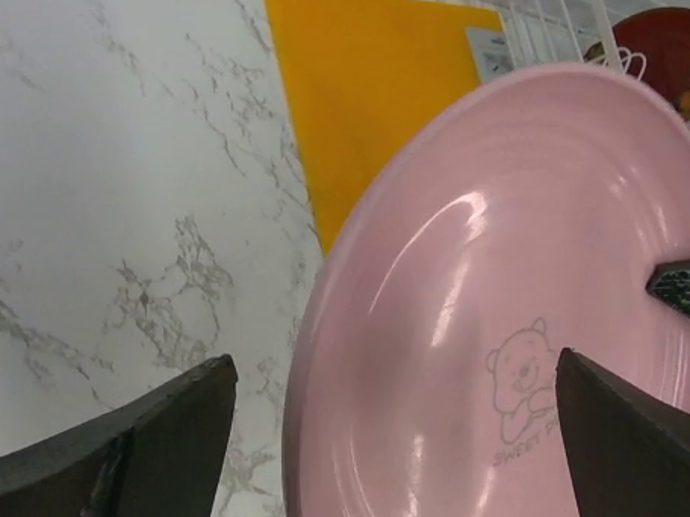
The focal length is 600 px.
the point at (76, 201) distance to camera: 0.33 metres.
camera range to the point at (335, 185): 0.42 metres.
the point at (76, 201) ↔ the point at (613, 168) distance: 0.27 metres.
